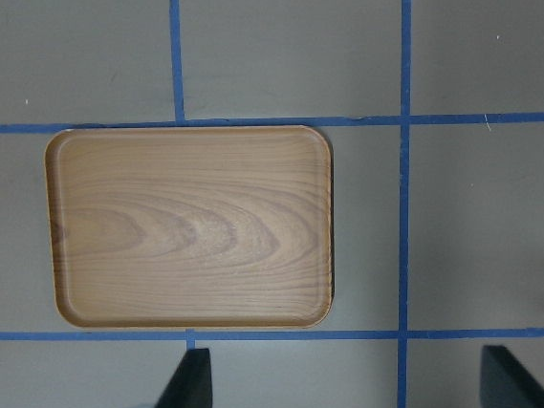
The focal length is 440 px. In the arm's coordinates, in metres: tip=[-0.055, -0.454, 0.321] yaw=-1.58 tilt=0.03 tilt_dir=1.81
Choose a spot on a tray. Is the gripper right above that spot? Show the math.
Tray: pixel (185, 226)
Spot straight below the gripper: (327, 217)
Offset right in the picture ≈ -0.159 m
Offset up in the picture ≈ -0.008 m
Picture right, in the arm's axes = (cos(yaw), sin(yaw)) = (cos(-1.58), sin(-1.58)) = (-0.009, -1.000)
Picture up, in the arm's axes = (-sin(yaw), cos(yaw)) = (1.000, -0.009)
Move = offset right × picture right + offset up × picture up = -0.159 × (-0.009, -1.000) + (-0.008) × (1.000, -0.009) = (-0.007, 0.159) m
Goal = tip + move = (-0.055, -0.454) + (-0.007, 0.159) = (-0.062, -0.295) m
Length of the move = √((-0.007)² + 0.159²) = 0.159 m
Lined up (within 0.02 m)? 0.159 ≥ 0.02, so no
